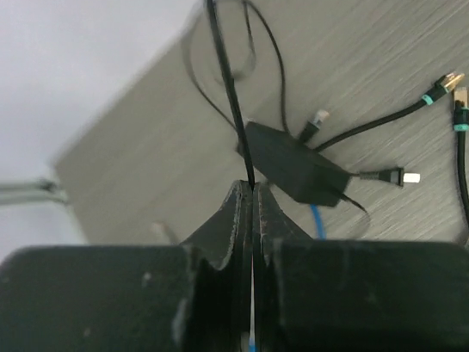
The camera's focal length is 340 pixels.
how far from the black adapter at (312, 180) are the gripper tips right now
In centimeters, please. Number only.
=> 15.8
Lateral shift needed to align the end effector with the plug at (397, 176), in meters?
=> 0.144 right
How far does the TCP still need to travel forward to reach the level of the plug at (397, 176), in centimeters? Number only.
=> 11.3
